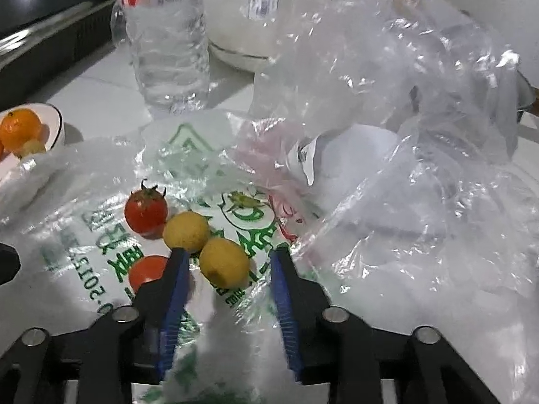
If the picture stays fixed, which way must the frame move to put the printed bag seen at <92, 238> in the centre, left or right? -> Left
If the camera panned right, would the printed bag seen at <92, 238>'s distance from the centre of the view grow? -> Yes
